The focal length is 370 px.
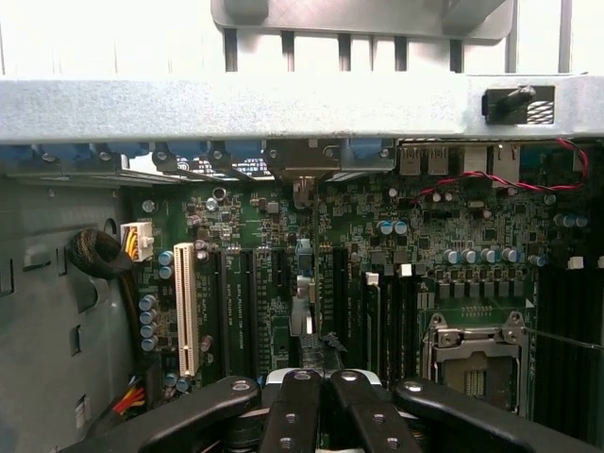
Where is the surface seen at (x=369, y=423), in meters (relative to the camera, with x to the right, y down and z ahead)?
(0.015, 0.041, 0.079)

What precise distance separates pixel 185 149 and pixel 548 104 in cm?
10.8

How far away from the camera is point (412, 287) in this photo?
0.248 metres

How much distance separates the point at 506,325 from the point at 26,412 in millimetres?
278

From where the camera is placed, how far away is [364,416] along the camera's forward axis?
0.082 meters

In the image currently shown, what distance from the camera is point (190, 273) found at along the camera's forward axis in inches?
9.30

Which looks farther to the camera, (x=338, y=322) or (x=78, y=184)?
(x=338, y=322)

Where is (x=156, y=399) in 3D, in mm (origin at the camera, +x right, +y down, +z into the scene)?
(-93, 109, 237)

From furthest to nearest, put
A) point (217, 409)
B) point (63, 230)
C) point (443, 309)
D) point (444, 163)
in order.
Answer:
1. point (443, 309)
2. point (444, 163)
3. point (63, 230)
4. point (217, 409)

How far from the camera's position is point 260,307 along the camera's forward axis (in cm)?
25.1

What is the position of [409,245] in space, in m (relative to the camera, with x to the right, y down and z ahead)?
(0.073, 0.010, 0.250)

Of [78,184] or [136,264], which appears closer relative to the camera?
[78,184]

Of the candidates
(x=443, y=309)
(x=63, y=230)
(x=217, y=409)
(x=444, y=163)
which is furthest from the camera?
(x=443, y=309)

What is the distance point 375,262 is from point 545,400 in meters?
0.161

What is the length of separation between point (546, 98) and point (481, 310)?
7.56 inches

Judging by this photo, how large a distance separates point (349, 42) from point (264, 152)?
165 mm

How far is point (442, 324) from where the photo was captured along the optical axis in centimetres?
25.5

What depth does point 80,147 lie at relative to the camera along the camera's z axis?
12.5 centimetres

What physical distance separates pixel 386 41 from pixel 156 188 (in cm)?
18.7

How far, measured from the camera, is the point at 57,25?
0.248 metres

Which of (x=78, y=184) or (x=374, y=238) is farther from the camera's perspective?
(x=374, y=238)

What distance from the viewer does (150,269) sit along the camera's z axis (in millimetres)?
246

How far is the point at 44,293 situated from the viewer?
0.166 m
